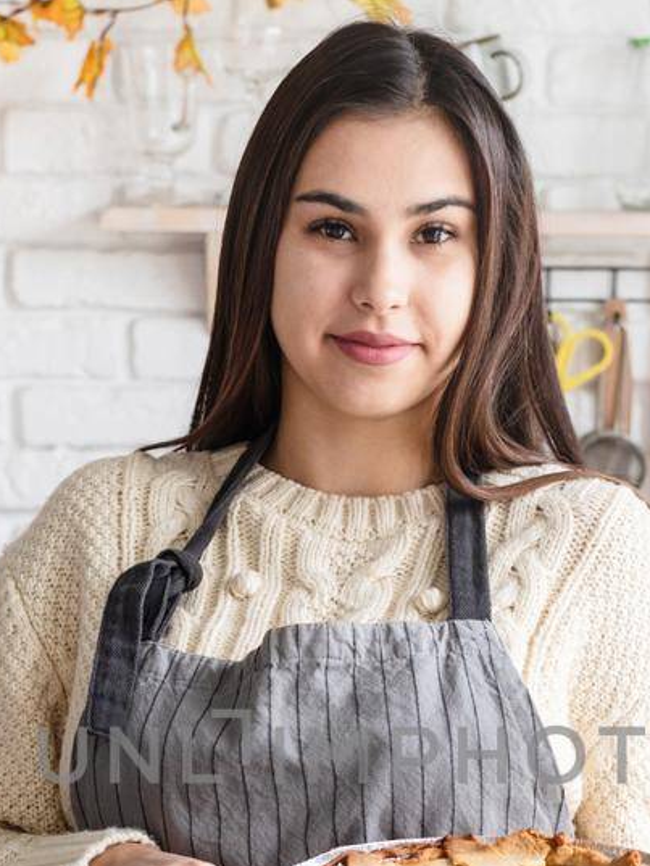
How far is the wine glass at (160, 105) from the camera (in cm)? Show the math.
Edges: (149, 31), (168, 199)
Physical size across the view ≈ 18.9 cm
Apparent size = sqrt((168 - 149)^2 + (199 - 31)^2) = 169 px
Focal length ≈ 2570 px
Distance from the camera = focal length * physical size / apparent size = 2570 * 18.9 / 169 = 287.4 cm
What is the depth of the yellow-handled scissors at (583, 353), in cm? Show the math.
Edges: (568, 315), (568, 394)
Physical size across the view ≈ 9.2 cm
Apparent size = 394 - 315 = 79 px
Distance from the camera = focal length * physical size / apparent size = 2570 * 9.2 / 79 = 299.3 cm
